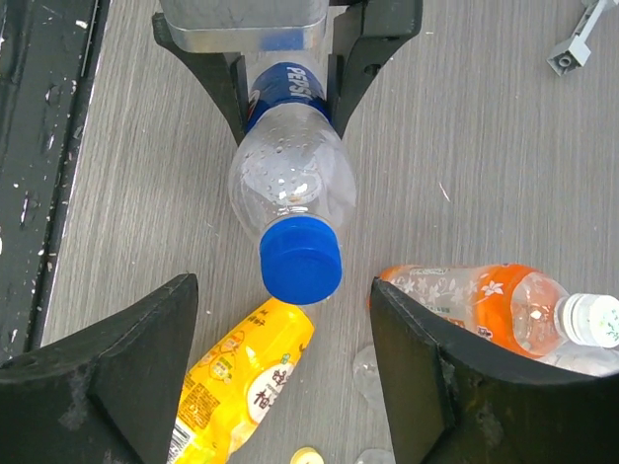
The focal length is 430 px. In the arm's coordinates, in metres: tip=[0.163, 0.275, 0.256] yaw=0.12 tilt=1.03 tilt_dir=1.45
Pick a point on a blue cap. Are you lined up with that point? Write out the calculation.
Blue cap: at (300, 249)
Where the gripper would land if it went straight down: (275, 286)
Gap right in the picture ≈ 0.006 m
Gap up in the picture ≈ 0.012 m
Picture right, in the arm's axes = (cos(yaw), sin(yaw)) = (cos(0.12), sin(0.12)) = (0.993, 0.120)
Picture up, in the arm's axes = (-sin(yaw), cos(yaw)) = (-0.120, 0.993)
Move = gap right * picture right + gap up * picture up = 0.006 * (0.993, 0.120) + 0.012 * (-0.120, 0.993) = (0.005, 0.013) m
Goal = tip + move = (0.163, 0.275) + (0.005, 0.013) = (0.168, 0.288) m
Length of the move = sqrt(0.005^2 + 0.013^2) = 0.014 m
Lined up (within 0.02 m)? 0.014 < 0.02, so yes
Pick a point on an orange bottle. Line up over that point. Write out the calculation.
Orange bottle: at (501, 300)
Where the gripper would land if it went straight down: (275, 286)
Gap right in the picture ≈ 0.182 m
Gap up in the picture ≈ -0.010 m
Picture right, in the arm's axes = (cos(yaw), sin(yaw)) = (cos(0.12), sin(0.12)) = (0.993, 0.120)
Picture up, in the arm's axes = (-sin(yaw), cos(yaw)) = (-0.120, 0.993)
Move = gap right * picture right + gap up * picture up = 0.182 * (0.993, 0.120) + (-0.010) * (-0.120, 0.993) = (0.182, 0.012) m
Goal = tip + move = (0.163, 0.275) + (0.182, 0.012) = (0.345, 0.287) m
Length of the move = sqrt(0.182^2 + 0.012^2) = 0.182 m
Already lined up (within 0.02 m)? 0.182 >= 0.02, so no
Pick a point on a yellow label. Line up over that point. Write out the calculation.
Yellow label: at (236, 379)
Where the gripper would land if it went straight down: (275, 286)
Gap right in the picture ≈ 0.035 m, ignoring height (the point only appears left of the landing spot because of the viewpoint)
Gap up in the picture ≈ -0.074 m
Picture right, in the arm's axes = (cos(yaw), sin(yaw)) = (cos(0.12), sin(0.12)) = (0.993, 0.120)
Picture up, in the arm's axes = (-sin(yaw), cos(yaw)) = (-0.120, 0.993)
Move = gap right * picture right + gap up * picture up = 0.035 * (0.993, 0.120) + (-0.074) * (-0.120, 0.993) = (0.044, -0.069) m
Goal = tip + move = (0.163, 0.275) + (0.044, -0.069) = (0.207, 0.206) m
Length of the move = sqrt(0.044^2 + (-0.069)^2) = 0.082 m
Already lined up (within 0.02 m)? 0.082 >= 0.02, so no
